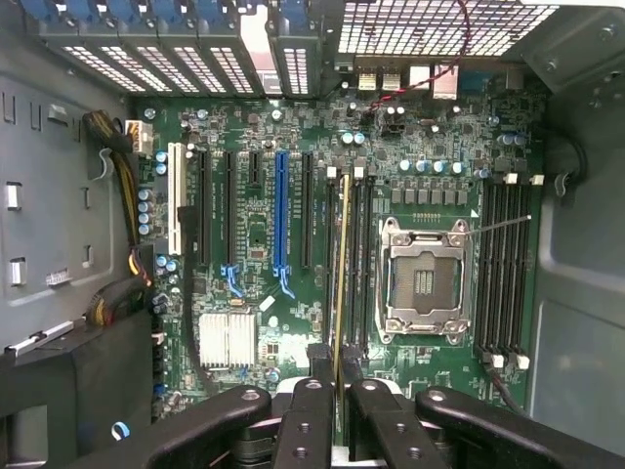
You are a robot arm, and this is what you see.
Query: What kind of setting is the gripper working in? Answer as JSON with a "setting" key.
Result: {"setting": "inside an open computer case"}
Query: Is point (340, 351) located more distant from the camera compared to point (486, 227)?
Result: No
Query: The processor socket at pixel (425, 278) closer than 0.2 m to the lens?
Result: No
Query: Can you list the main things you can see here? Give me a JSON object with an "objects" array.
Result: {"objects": ["circuit board", "processor socket", "memory slots", "expansion slots", "heatsink", "cables", "metal case", "black gripper"]}
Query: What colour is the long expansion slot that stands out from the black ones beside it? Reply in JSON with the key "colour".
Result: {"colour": "blue"}
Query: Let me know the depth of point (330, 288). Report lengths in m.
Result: 0.31 m
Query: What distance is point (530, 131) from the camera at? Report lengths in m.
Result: 0.30 m
